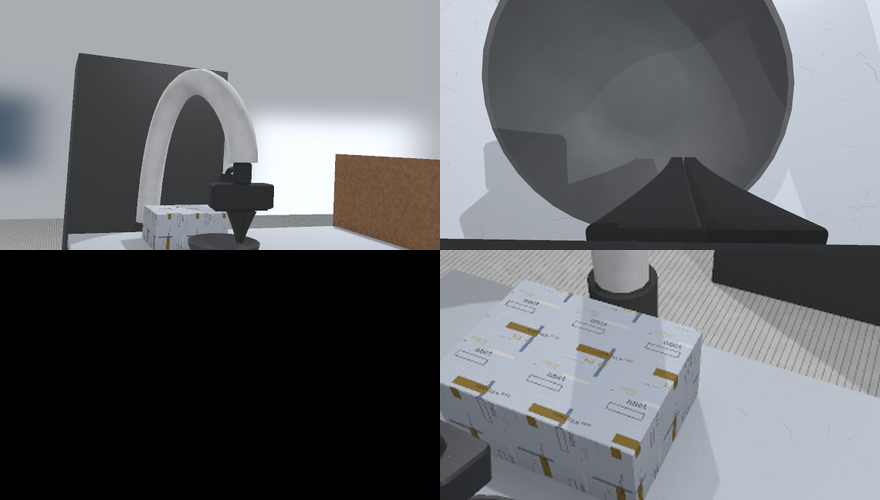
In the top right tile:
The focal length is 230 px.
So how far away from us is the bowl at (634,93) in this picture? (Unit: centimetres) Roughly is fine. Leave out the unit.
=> 17
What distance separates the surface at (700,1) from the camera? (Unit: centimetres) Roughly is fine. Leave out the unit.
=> 14
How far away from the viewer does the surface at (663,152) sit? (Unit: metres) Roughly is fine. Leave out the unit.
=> 0.18
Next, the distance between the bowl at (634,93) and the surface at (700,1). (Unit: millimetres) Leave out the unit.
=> 73
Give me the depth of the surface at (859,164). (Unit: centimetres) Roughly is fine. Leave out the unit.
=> 19
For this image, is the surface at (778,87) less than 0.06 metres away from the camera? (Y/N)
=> N
